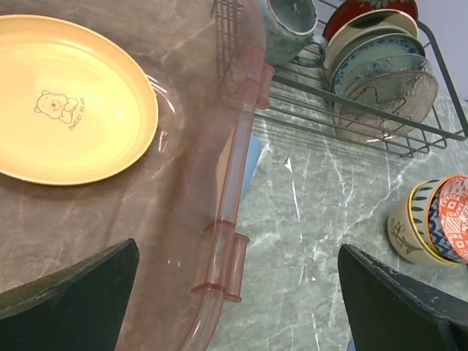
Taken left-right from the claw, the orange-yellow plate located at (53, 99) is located 205 mm left.
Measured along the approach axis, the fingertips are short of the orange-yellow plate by 239 mm.
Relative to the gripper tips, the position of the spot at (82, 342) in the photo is lower.
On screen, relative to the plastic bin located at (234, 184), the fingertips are lower.
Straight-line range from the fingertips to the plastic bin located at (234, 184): 102 mm.
